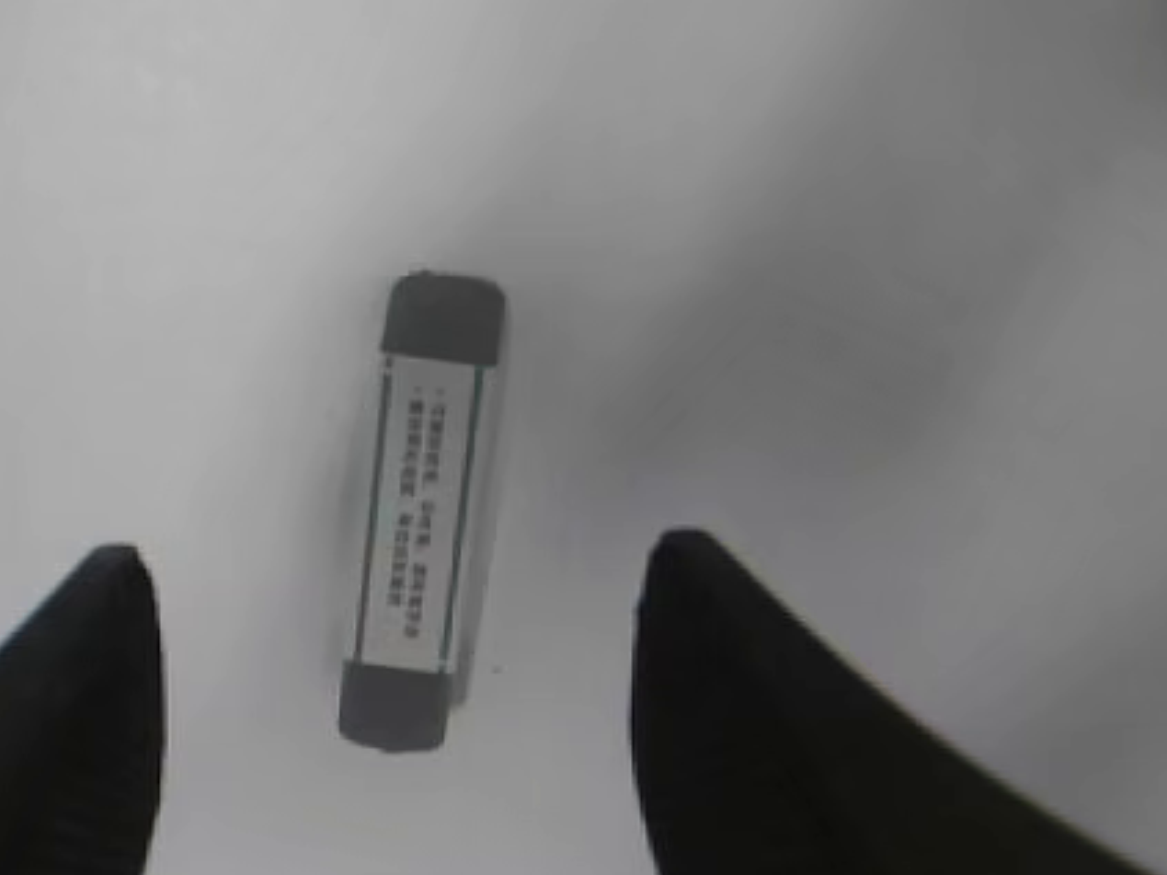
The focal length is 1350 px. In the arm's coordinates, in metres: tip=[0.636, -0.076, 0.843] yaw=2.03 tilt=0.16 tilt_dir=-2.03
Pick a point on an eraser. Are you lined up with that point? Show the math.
Eraser: at (429, 506)
Going straight down, the gripper lands at: (435, 418)
Error right in the picture ≈ -0.001 m
Error up in the picture ≈ -0.012 m
Picture right, in the arm's axes = (cos(yaw), sin(yaw)) = (cos(2.03), sin(2.03)) = (-0.443, 0.896)
Picture up, in the arm's axes = (-sin(yaw), cos(yaw)) = (-0.896, -0.443)
Move = error right · picture right + error up · picture up = -0.001 · (-0.443, 0.896) + (-0.012) · (-0.896, -0.443) = (0.011, 0.004) m
New position = tip + move = (0.636, -0.076) + (0.011, 0.004) = (0.647, -0.072) m
Distance to move = √(0.011² + 0.004²) = 0.012 m
Lined up (within 0.02 m)? 0.012 < 0.02, so yes
